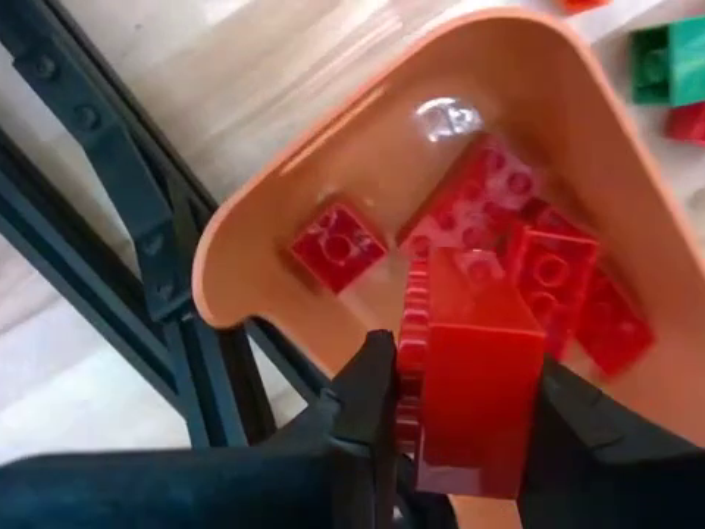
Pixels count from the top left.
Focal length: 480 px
**Should a gripper that must stay clear of the glossy red studded brick near (613,332) avoid moving left from the red block near (338,247), as seen by the camera? Answer in JSON.**
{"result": "no"}

**If you numbered the glossy red studded brick near (613,332) and the red block near (338,247) from right to left, which would get number 1: the glossy red studded brick near (613,332) or the red block near (338,247)? Answer in JSON.**
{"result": "the glossy red studded brick"}

